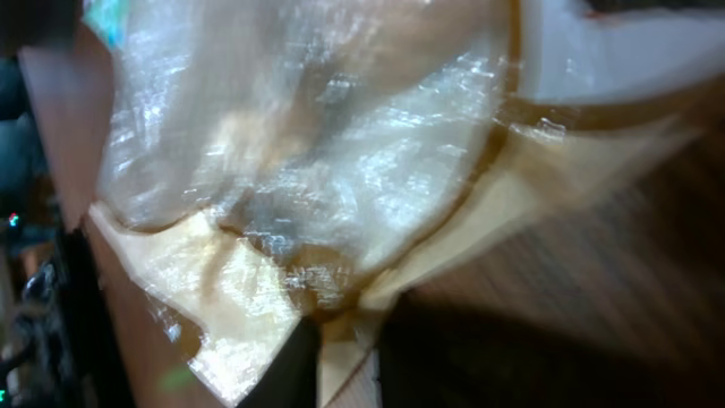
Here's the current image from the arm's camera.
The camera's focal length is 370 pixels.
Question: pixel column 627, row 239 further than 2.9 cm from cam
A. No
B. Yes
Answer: B.

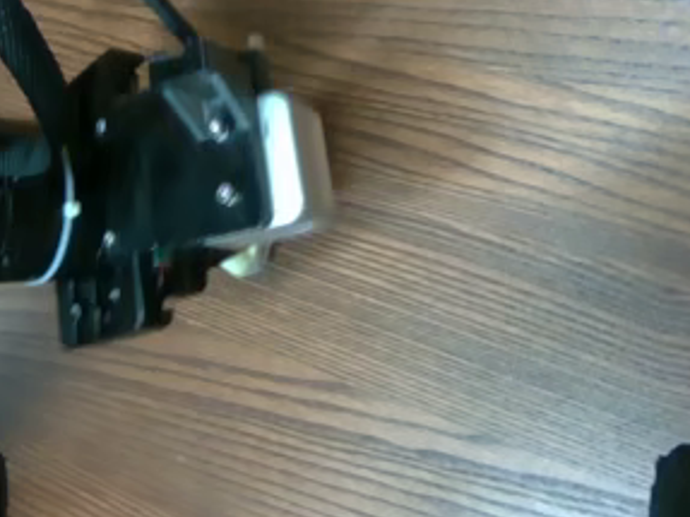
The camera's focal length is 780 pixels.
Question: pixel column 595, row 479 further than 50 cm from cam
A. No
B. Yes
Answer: A.

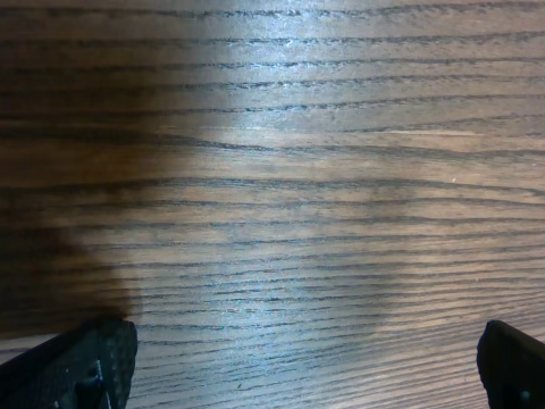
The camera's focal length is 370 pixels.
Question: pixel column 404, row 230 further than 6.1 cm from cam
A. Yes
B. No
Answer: A.

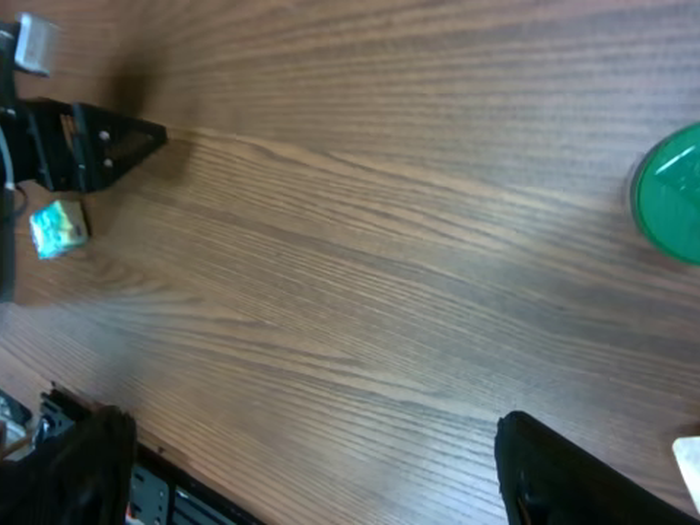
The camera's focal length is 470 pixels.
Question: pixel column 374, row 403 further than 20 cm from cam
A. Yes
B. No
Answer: A.

